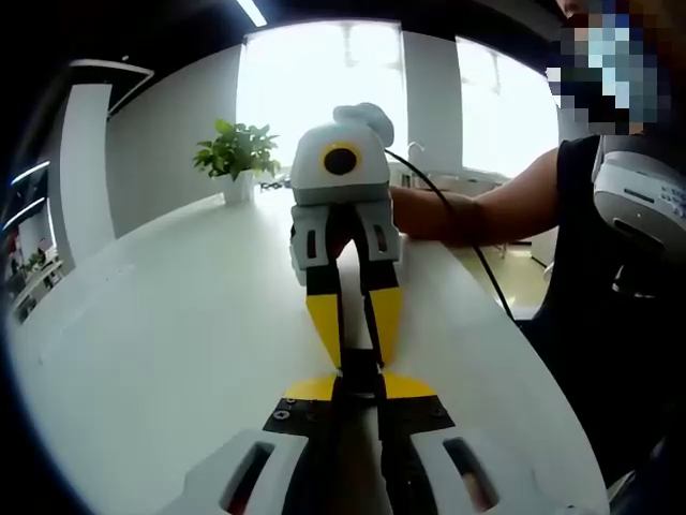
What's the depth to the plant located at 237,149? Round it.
About 27 in.

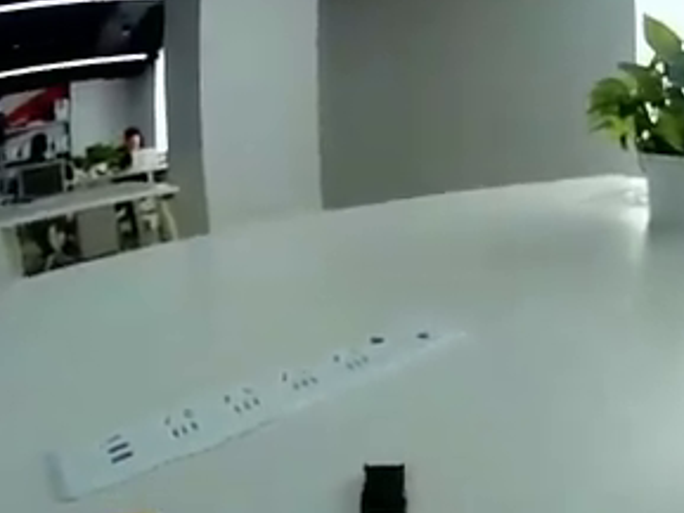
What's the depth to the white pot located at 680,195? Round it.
About 27 in.

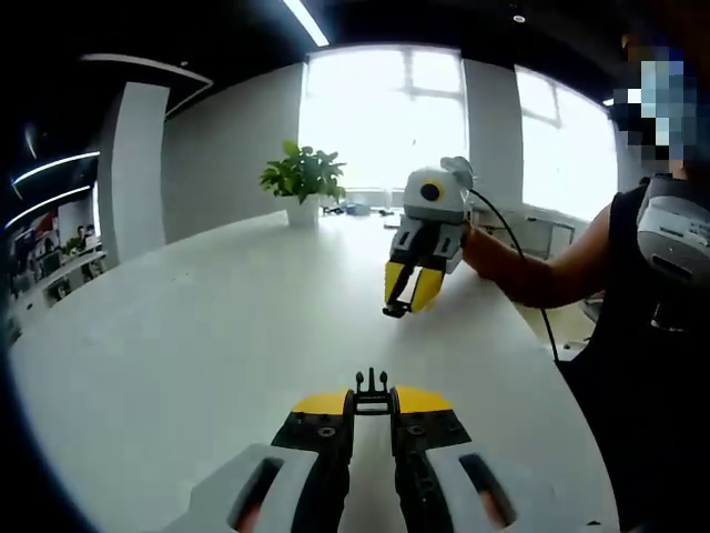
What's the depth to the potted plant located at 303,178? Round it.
About 33 in.

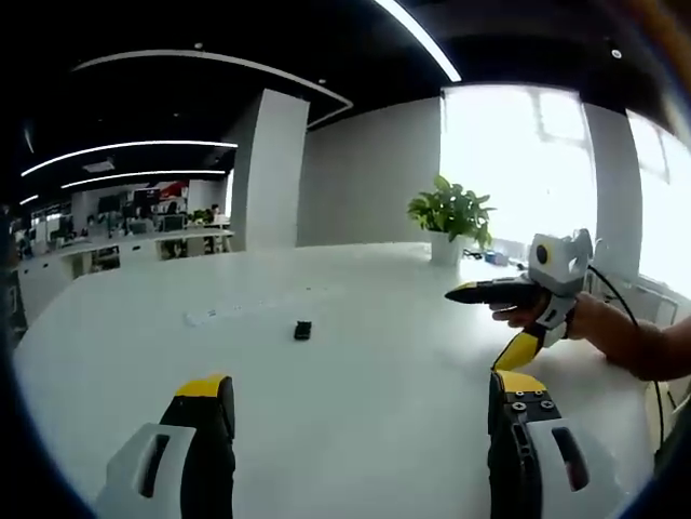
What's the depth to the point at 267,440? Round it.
About 5 in.

